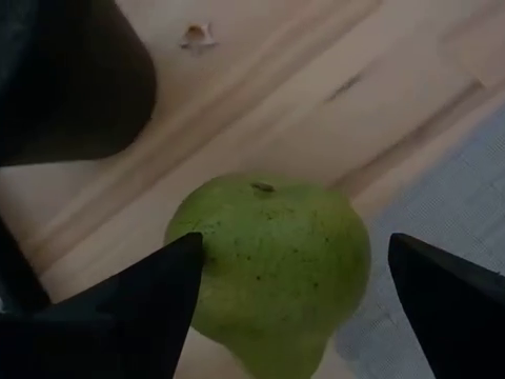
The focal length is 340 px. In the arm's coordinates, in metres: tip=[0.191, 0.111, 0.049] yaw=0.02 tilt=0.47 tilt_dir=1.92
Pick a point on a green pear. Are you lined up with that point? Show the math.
Green pear: pixel (274, 258)
Spot straight below the gripper: (302, 251)
Gap right in the picture ≈ -0.008 m
Gap up in the picture ≈ -0.002 m
Picture right, in the arm's axes = (cos(yaw), sin(yaw)) = (cos(0.02), sin(0.02)) = (1.000, 0.020)
Picture up, in the arm's axes = (-sin(yaw), cos(yaw)) = (-0.020, 1.000)
Move = gap right × picture right + gap up × picture up = -0.008 × (1.000, 0.020) + (-0.002) × (-0.020, 1.000) = (-0.008, -0.002) m
Goal = tip + move = (0.191, 0.111) + (-0.008, -0.002) = (0.183, 0.109) m
Distance to move = √((-0.008)² + (-0.002)²) = 0.008 m
Lined up (within 0.02 m)? 0.008 < 0.02, so yes
